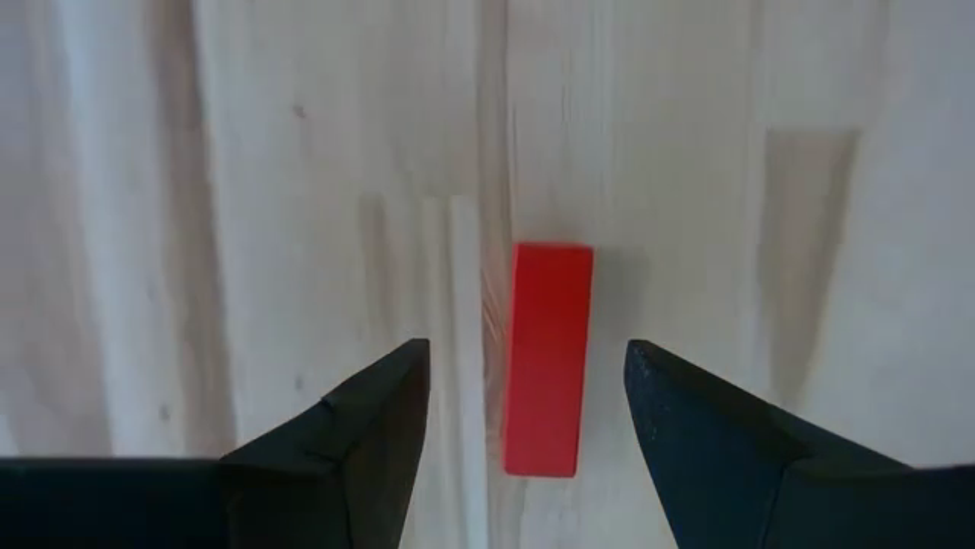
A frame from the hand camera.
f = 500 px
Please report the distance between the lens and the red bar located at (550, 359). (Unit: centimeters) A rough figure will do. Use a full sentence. The camera sees the red bar located at (550, 359) at a depth of 14 cm.
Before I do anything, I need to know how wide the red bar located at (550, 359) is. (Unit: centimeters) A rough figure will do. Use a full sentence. For the red bar located at (550, 359), the width is 2 cm.
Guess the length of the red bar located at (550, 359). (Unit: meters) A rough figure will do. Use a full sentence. In real life, the red bar located at (550, 359) is about 0.07 m long.
